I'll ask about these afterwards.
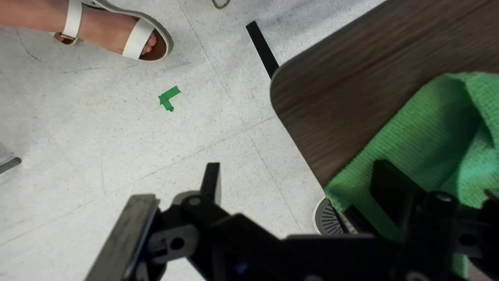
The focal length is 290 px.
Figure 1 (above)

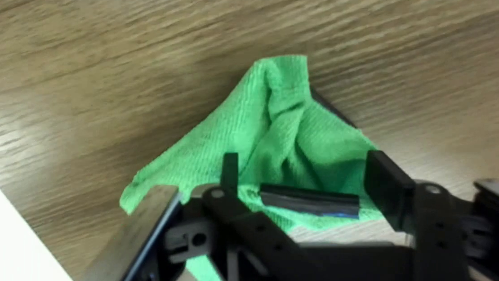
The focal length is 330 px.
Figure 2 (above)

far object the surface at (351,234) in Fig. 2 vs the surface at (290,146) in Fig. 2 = the surface at (351,234) in Fig. 2
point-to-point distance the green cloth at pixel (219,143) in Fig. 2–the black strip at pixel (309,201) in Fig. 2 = 5.2 cm
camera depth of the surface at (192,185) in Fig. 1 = 103.3 cm
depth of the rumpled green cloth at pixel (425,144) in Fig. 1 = 14.4 cm
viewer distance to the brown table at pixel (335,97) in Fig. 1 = 14.7 cm
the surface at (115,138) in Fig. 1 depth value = 98.6 cm
